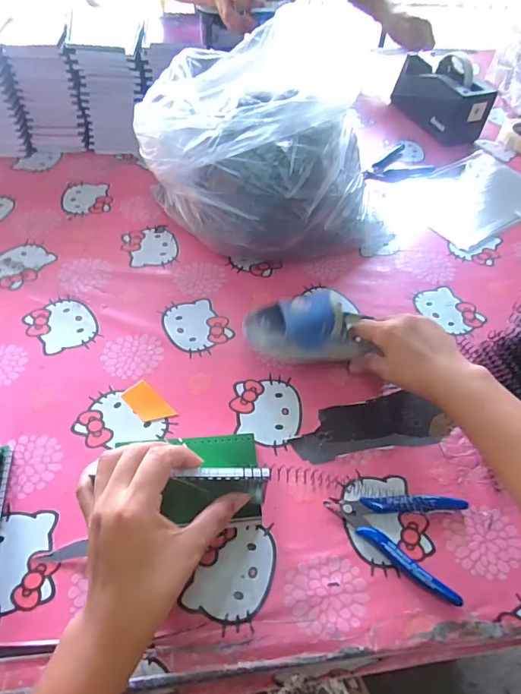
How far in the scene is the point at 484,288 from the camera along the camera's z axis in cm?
60.0

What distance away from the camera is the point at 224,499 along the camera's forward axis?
1.049 ft

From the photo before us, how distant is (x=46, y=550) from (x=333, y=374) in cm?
32.2

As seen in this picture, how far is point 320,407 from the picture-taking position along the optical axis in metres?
0.470

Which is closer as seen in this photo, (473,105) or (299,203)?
(299,203)

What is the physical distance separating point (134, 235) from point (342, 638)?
53.8cm

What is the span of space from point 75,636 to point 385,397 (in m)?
0.347

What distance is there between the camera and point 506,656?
42.21 inches

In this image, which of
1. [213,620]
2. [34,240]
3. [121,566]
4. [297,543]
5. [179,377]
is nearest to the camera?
[121,566]

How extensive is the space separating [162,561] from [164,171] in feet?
1.412

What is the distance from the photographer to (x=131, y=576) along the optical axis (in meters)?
0.265

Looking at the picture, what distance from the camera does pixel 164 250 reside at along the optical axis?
0.613 m

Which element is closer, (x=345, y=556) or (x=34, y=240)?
(x=345, y=556)

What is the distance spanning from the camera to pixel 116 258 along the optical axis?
600 millimetres

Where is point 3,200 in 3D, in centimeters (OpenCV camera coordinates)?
(-38.4, -21.8, 66.3)

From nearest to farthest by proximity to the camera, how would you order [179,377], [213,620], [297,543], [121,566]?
[121,566], [213,620], [297,543], [179,377]

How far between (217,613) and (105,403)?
228 mm

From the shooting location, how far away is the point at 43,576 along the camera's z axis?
0.362 meters

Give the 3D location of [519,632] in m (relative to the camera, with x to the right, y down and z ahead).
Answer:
(0.206, 0.227, 0.354)

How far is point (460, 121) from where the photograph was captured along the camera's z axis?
799 millimetres

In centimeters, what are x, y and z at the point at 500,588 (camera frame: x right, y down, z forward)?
(20.1, 20.2, 37.2)

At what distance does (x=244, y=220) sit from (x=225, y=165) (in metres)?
0.064

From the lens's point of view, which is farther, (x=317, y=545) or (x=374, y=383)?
(x=374, y=383)
